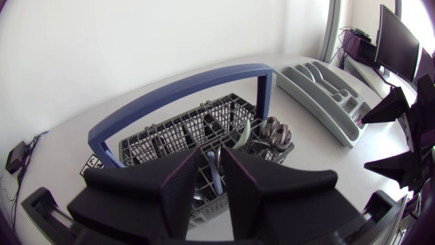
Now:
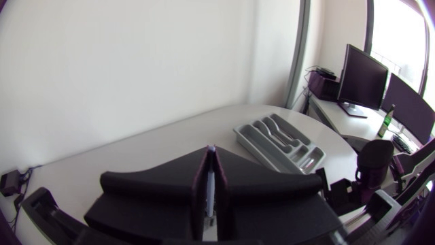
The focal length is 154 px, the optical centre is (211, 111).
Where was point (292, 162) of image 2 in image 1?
[345, 112]
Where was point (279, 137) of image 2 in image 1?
[323, 86]
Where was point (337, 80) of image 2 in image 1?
[373, 43]
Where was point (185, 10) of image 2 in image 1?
out of view
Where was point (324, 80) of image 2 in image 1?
[360, 41]
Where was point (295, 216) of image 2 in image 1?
on the gripper
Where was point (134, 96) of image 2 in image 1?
[152, 35]
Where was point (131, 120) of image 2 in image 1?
[149, 65]
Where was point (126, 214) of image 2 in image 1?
on the gripper
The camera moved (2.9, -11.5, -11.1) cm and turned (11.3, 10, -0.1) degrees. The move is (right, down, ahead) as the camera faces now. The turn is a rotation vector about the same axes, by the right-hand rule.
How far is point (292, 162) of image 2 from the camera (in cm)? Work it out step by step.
Same point in image 1: (345, 112)
Lens distortion: too large to triangulate
Depth by eye ≈ 49.0 cm
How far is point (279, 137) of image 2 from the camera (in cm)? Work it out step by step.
Same point in image 1: (323, 86)
Lens distortion: too large to triangulate
Depth by eye ≈ 66.9 cm
